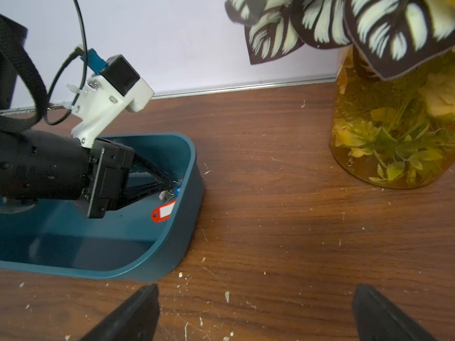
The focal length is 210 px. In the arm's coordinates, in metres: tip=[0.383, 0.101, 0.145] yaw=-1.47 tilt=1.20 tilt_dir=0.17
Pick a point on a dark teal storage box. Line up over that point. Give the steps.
Dark teal storage box: pixel (46, 240)
Going straight down, the gripper lands at: (272, 340)
Gap right in the picture ≈ -0.302 m
Gap up in the picture ≈ 0.106 m
Picture right, in the arm's axes = (cos(yaw), sin(yaw)) = (cos(-1.47), sin(-1.47)) = (0.101, -0.995)
Picture up, in the arm's axes = (-sin(yaw), cos(yaw)) = (0.995, 0.101)
Move = gap right × picture right + gap up × picture up = -0.302 × (0.101, -0.995) + 0.106 × (0.995, 0.101) = (0.075, 0.311) m
New position = tip + move = (0.383, 0.101) + (0.075, 0.311) = (0.458, 0.412) m
Distance to move = √(0.075² + 0.311²) = 0.320 m
Already lined up (within 0.02 m)? 0.320 ≥ 0.02, so no
